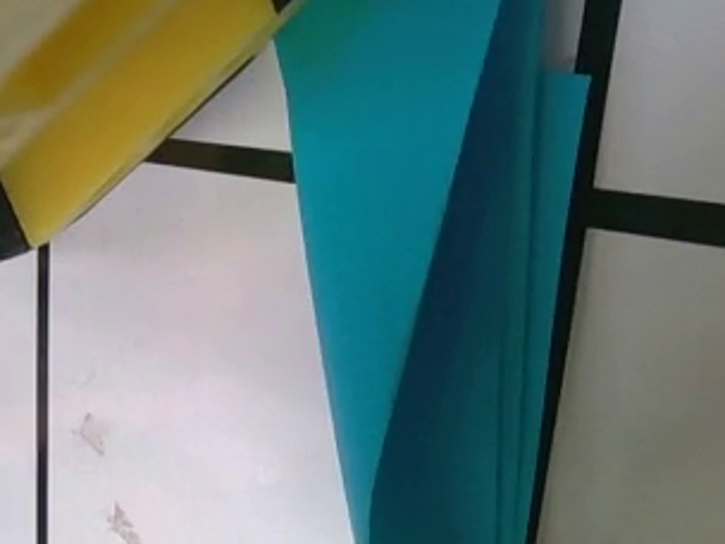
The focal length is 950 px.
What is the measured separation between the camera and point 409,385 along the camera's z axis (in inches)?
4.42

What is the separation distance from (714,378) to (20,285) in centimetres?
12.6

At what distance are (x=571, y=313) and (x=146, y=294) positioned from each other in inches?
2.86

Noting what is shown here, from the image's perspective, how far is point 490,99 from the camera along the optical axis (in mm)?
103

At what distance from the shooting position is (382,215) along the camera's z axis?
0.113m

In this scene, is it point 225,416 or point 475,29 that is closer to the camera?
point 475,29

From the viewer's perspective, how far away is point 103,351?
15.7 centimetres

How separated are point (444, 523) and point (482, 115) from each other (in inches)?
1.83

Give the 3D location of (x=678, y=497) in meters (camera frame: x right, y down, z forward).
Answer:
(0.032, 0.023, 0.096)

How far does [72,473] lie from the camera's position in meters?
0.166

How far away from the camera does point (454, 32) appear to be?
0.105 metres

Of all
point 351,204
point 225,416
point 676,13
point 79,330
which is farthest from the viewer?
point 79,330

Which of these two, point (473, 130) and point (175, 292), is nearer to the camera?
point (473, 130)

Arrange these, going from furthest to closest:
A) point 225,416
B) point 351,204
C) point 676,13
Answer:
point 225,416 > point 351,204 > point 676,13

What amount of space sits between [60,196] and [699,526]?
7.8 centimetres

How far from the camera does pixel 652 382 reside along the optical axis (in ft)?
0.318

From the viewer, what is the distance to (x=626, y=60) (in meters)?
0.097

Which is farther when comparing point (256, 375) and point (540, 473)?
point (256, 375)

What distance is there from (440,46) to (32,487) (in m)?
0.121

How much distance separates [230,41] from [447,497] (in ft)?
0.187

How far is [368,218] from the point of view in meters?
0.114

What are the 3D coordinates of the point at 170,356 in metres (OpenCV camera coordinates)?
(-0.030, 0.013, 0.146)

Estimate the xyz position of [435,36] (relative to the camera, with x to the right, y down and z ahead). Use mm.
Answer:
(8, -25, 106)
